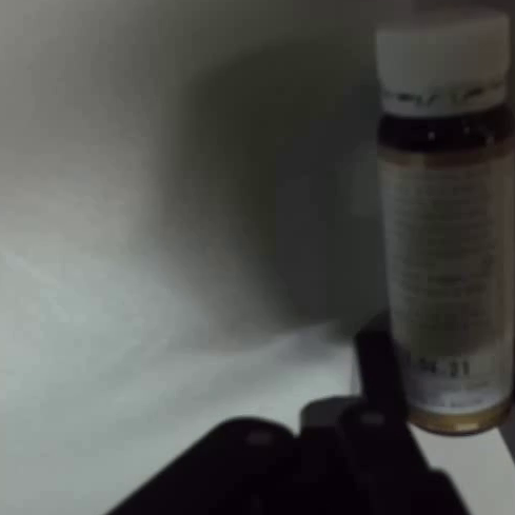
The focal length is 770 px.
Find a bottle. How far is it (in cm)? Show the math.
Position in the image: (446, 255)
Edge pixels: (441, 17), (456, 435)
Apparent size = sqrt((456 - 441)^2 + (435 - 17)^2) = 418 px
Physical size ≈ 7.7 cm
Depth = focal length * physical size / apparent size = 770 * 7.7 / 418 = 14.2 cm
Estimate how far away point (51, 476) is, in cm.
17.9
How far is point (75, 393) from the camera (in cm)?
16.9
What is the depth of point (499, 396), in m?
0.149
